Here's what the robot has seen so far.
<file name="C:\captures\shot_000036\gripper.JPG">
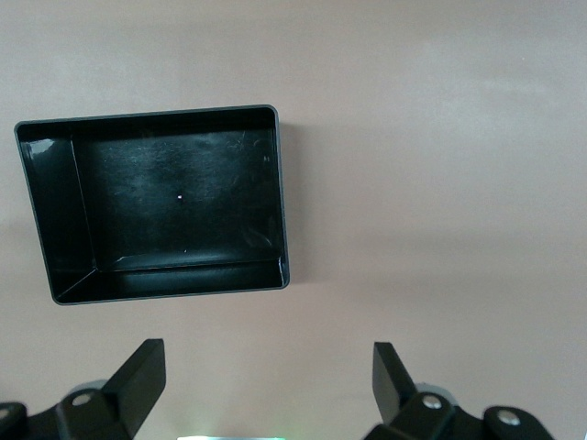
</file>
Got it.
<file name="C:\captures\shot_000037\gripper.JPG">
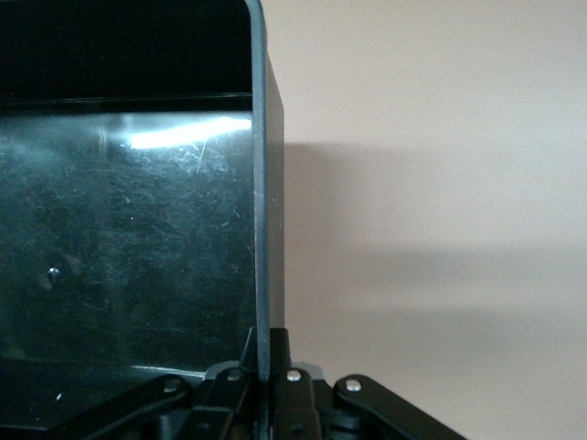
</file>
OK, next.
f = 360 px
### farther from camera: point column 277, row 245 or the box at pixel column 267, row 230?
Point column 277, row 245.

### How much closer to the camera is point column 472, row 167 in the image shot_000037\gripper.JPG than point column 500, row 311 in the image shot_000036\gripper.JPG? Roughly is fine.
0.31 m.

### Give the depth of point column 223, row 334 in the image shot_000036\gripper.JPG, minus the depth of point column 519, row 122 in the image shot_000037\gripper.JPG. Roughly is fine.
0.30 m.

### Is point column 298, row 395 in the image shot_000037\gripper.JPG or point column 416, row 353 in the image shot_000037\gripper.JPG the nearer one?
Point column 298, row 395 in the image shot_000037\gripper.JPG.

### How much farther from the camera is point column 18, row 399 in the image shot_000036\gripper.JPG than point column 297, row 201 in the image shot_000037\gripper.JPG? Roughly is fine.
0.30 m.

